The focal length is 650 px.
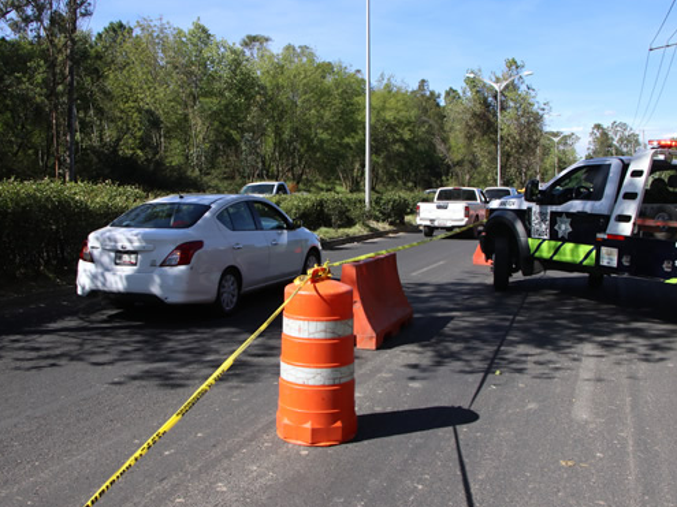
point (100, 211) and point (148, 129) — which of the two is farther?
point (148, 129)

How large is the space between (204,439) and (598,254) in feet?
21.0

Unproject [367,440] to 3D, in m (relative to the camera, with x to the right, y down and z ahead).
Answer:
(0.20, 1.29, 4.49)

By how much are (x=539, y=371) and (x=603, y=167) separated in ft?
13.4

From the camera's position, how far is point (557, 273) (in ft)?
45.5

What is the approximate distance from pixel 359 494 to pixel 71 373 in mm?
3490

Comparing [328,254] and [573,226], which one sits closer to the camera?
[573,226]

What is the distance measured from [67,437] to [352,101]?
179 feet

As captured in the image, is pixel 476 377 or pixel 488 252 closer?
pixel 476 377

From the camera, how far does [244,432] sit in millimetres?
4601

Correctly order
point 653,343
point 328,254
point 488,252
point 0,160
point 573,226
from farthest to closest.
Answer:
point 0,160 > point 328,254 > point 488,252 > point 573,226 > point 653,343

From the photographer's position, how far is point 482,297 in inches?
415

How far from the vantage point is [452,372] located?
6.22 metres

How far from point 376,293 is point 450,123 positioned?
239 ft

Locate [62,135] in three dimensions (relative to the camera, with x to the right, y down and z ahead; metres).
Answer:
(-18.13, -7.72, 42.69)

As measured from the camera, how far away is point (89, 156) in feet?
139

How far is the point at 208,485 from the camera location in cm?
377

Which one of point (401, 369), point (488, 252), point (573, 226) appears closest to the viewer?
point (401, 369)

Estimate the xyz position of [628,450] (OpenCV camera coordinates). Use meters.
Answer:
(1.94, 1.32, 4.38)

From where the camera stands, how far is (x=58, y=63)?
38.1 meters

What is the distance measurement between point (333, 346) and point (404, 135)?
60.2m

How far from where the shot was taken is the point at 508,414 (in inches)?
199

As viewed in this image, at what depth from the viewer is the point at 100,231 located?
8366 millimetres
